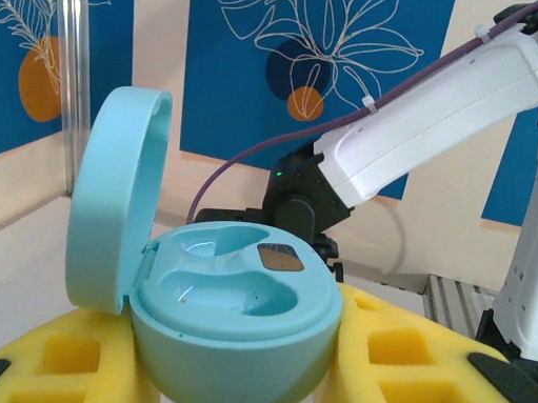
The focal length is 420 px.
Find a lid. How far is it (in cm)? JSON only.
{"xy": [117, 189], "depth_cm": 6.4}
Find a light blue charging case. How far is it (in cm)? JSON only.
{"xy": [241, 359], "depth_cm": 6.0}
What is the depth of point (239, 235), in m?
0.099
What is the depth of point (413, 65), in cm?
63.9
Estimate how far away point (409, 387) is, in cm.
5.7
